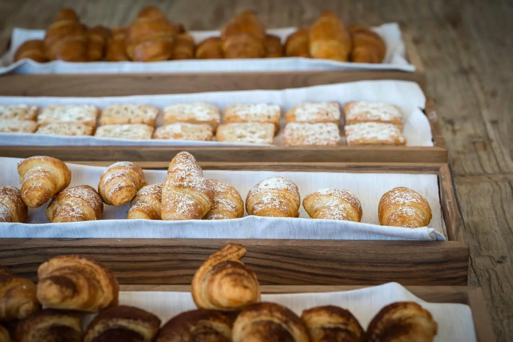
Q1. Say which is more distant from the camera: the chocolate-filled pastry at 225,281 or the square pastry at 374,134. Tell me briefly.
A1. I think the square pastry.

Q2. I'm wondering how far the chocolate-filled pastry at 225,281 is from the golden brown croissant at 76,284. (in cm) Tell me briefly.
A2. That's roughly 14.8 cm.

Q3. Of the two, the spot at 175,79 and the golden brown croissant at 76,284, which is closest to the camera? Tell me briefly.
A3. The golden brown croissant at 76,284.

Q4. I'd like the distance from the camera to the spot at 341,139. (in cm) Tell me briefly.
A4. 136.4 cm, roughly.

Q5. How far does the spot at 19,236 lie from the point of view of this shot in cm? Tell me briefly.
A5. Around 103.7 cm.

Q6. I'd like to know the distance between the square pastry at 374,134 and the spot at 310,260. (in cm) Tell me briefly.
A6. Around 36.1 cm.

